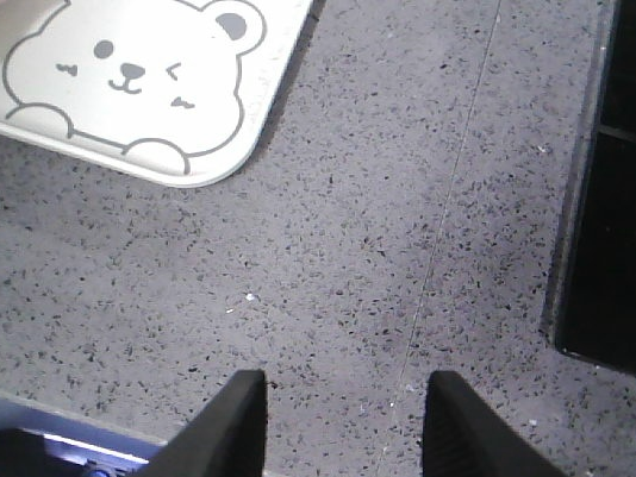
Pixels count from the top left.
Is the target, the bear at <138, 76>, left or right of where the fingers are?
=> left
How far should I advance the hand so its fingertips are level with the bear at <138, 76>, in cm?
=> about 18.4 cm
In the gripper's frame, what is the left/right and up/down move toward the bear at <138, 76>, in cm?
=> 9.7 cm to the left / 5.5 cm up
